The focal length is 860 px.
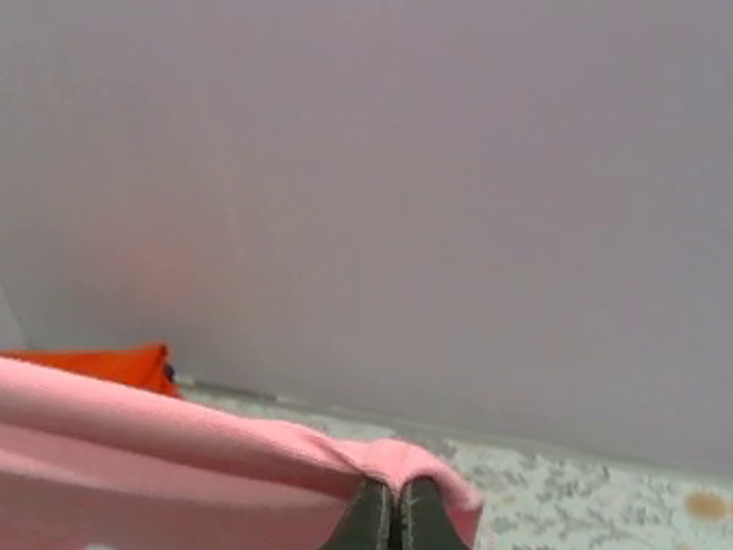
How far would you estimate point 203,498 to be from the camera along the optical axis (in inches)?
6.08

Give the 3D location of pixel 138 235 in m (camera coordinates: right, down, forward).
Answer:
(-0.264, -0.043, 1.015)

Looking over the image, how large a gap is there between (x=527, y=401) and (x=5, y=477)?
786 mm

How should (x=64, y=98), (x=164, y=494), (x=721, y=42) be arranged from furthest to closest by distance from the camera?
(x=64, y=98) → (x=721, y=42) → (x=164, y=494)

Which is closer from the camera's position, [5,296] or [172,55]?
[172,55]

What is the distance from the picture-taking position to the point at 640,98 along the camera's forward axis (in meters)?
0.71

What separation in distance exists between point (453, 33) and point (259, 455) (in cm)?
65.1

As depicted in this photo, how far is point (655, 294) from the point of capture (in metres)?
0.79

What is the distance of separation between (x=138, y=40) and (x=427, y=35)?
0.30 meters

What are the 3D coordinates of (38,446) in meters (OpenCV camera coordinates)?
(-0.063, 0.033, 0.163)

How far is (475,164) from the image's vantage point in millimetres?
801

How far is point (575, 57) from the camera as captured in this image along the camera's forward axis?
71.8 centimetres

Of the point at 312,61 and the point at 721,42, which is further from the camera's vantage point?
the point at 312,61

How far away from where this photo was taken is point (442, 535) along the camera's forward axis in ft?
0.34

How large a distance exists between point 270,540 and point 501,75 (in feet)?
2.12

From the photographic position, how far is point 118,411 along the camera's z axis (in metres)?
0.15

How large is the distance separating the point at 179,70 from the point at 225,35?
0.230 feet

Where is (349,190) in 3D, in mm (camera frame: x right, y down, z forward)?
(-16, -82, 869)

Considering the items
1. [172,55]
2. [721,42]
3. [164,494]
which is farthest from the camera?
[172,55]

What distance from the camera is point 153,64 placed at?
88.6cm

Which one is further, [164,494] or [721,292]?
[721,292]

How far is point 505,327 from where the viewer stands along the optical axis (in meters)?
0.88

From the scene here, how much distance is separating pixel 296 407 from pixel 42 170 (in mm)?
403
